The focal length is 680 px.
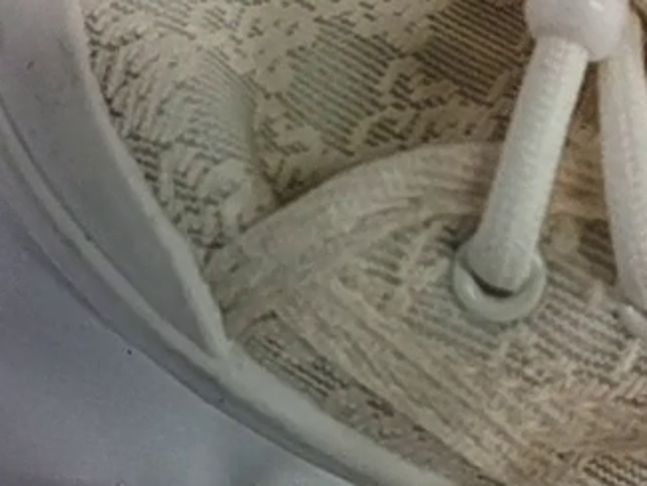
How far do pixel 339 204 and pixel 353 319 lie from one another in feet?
0.036

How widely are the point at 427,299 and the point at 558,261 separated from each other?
13mm

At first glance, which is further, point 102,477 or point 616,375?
point 102,477

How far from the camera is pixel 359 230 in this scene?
62 millimetres

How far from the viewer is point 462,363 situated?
6.3 centimetres

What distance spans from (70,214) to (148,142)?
1.2cm

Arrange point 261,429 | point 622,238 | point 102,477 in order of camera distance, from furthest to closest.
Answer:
point 102,477 → point 261,429 → point 622,238

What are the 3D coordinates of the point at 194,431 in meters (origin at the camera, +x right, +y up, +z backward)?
(-0.022, -0.032, -0.112)

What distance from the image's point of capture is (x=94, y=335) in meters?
0.114

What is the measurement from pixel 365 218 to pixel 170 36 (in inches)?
1.09

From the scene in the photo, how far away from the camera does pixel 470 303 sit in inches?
2.47

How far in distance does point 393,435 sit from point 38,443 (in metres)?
0.077

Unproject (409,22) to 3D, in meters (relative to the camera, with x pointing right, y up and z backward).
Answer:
(0.010, 0.027, -0.080)

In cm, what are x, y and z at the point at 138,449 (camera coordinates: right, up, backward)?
(-3.3, -3.6, -11.3)

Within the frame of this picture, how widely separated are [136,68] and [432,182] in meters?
0.032

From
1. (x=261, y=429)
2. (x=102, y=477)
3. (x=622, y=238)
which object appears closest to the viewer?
(x=622, y=238)

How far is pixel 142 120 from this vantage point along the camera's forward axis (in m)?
0.065

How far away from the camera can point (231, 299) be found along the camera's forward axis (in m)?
0.067

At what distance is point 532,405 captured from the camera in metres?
0.062

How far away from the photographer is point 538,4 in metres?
0.057

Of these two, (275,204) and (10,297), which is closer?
(275,204)

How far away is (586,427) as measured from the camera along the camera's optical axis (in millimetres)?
61

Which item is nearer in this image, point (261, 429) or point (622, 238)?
point (622, 238)
